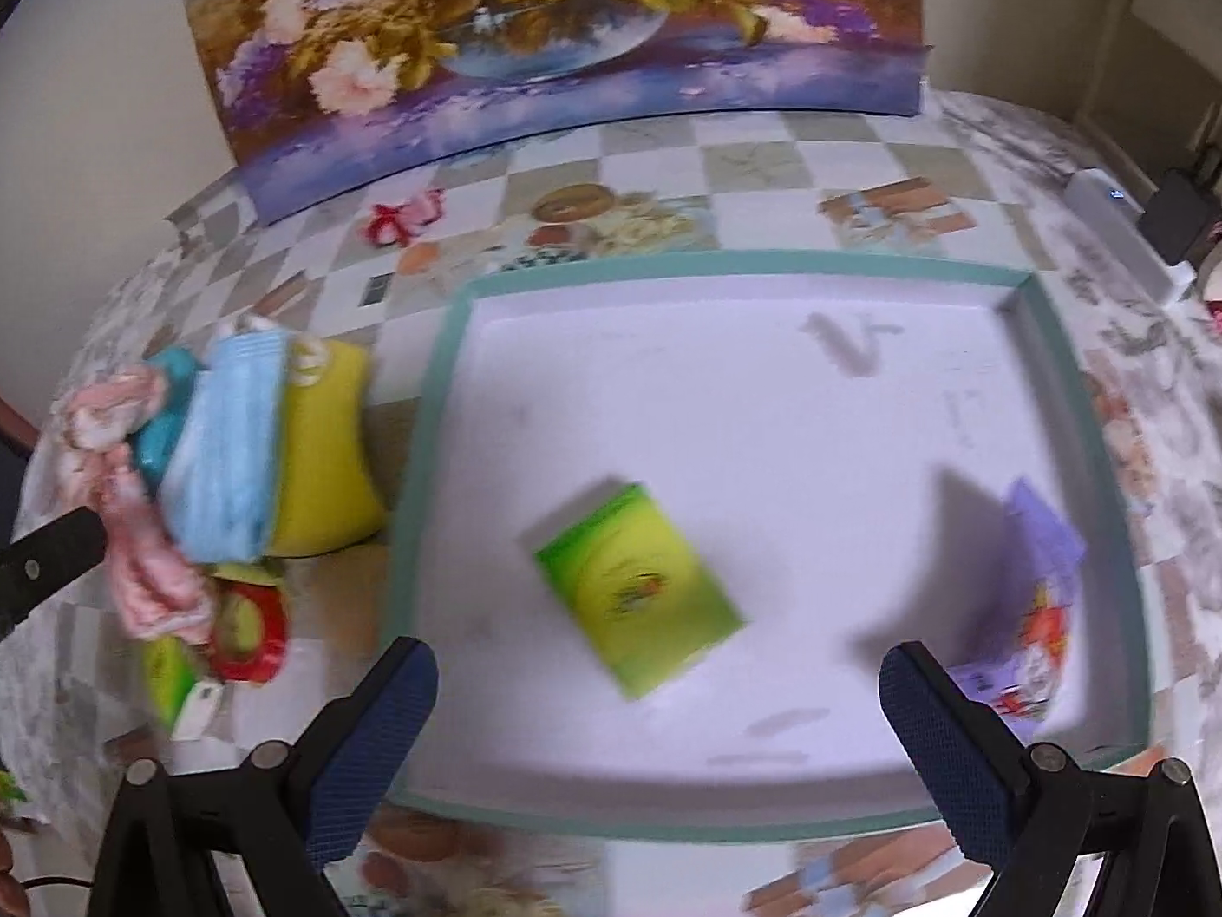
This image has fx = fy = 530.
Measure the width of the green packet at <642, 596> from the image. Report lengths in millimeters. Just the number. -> 46
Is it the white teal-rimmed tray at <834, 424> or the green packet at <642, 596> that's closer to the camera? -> green packet
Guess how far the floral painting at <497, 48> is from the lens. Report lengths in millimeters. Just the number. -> 279
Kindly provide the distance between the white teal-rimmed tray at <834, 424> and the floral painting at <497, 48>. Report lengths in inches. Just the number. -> 14.0
